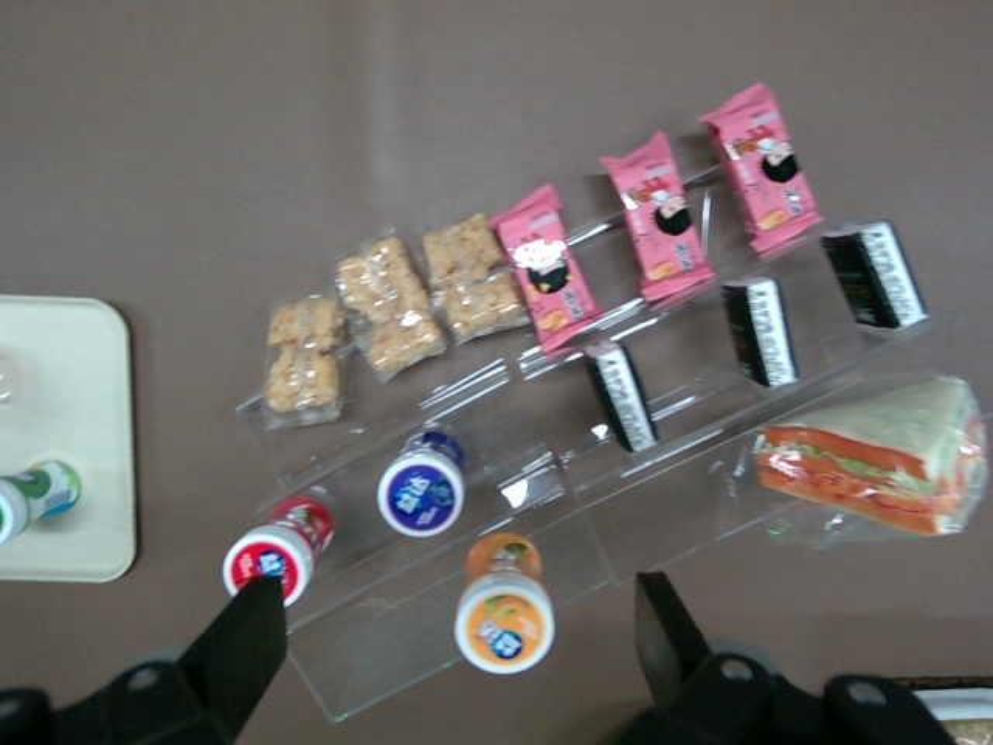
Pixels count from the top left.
The depth of the orange-lidded bottle is 0.33 m.
The breadth of the orange-lidded bottle is about 0.05 m.
The green gum sits 0.51 m from the camera.
The depth of the tray is 0.55 m.
